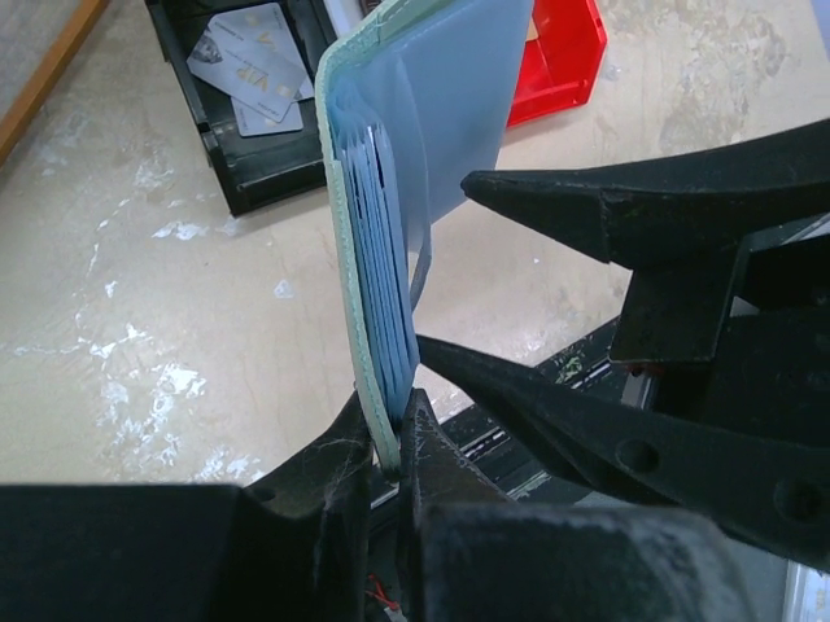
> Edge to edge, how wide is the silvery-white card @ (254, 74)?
5.2cm
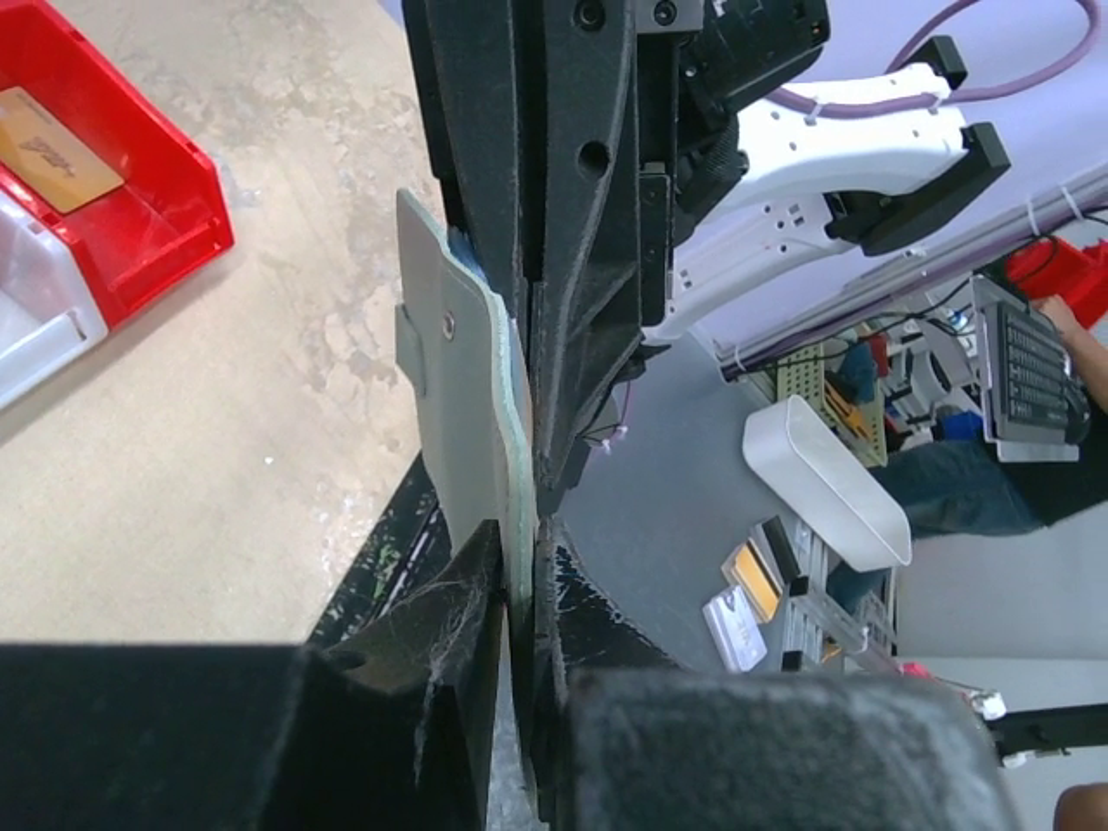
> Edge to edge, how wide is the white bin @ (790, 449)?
11.6cm
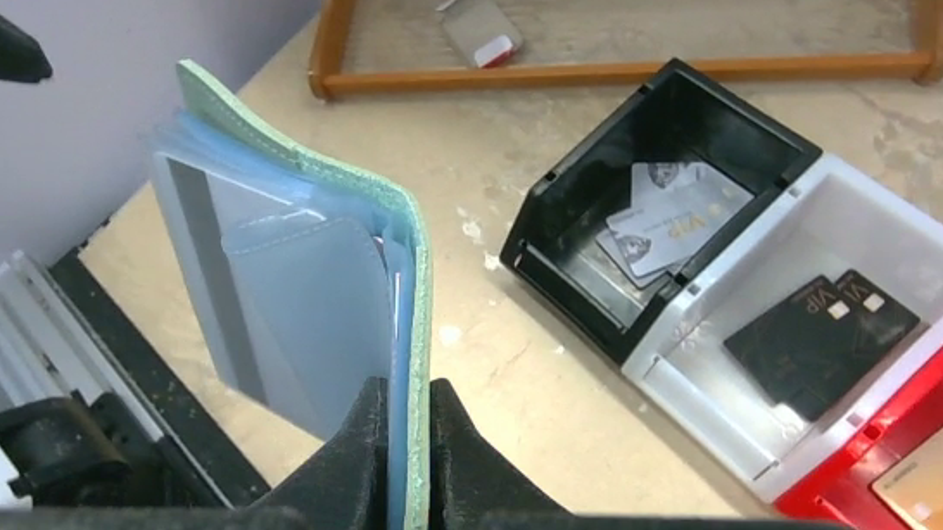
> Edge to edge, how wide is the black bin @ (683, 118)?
11.8cm
